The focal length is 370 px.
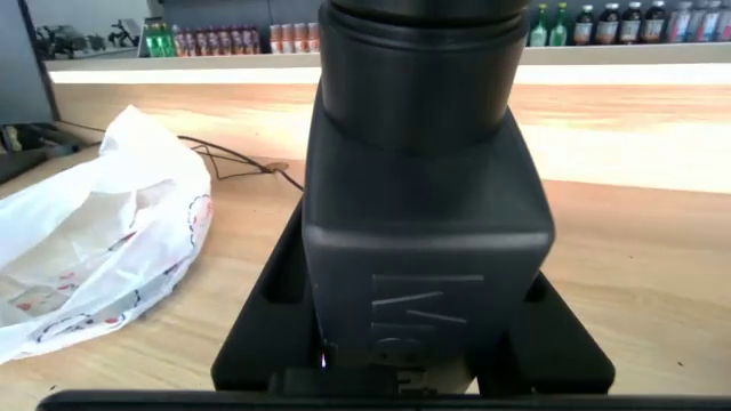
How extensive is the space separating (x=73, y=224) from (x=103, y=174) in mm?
71

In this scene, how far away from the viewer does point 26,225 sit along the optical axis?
1.394 feet

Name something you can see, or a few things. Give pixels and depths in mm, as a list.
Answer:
- black bottle (423, 206): 57 mm

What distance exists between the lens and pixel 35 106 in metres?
0.594

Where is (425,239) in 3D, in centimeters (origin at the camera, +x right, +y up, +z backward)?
(0.9, -0.5, -5.5)

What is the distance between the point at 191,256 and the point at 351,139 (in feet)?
1.207

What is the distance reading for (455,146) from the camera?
6.3 centimetres

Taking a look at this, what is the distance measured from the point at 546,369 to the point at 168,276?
1.196 feet

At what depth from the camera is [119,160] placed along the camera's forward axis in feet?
1.611

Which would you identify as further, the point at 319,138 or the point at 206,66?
the point at 206,66

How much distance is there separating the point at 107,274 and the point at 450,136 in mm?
369

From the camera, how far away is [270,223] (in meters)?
0.469

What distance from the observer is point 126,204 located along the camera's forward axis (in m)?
0.509

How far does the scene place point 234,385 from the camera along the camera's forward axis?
2.55 inches

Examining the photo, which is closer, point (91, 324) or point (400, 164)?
point (400, 164)

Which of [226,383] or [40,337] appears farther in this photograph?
[40,337]

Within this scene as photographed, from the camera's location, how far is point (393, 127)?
6.0cm

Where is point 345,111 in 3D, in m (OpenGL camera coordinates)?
(-0.003, 0.016, -0.062)
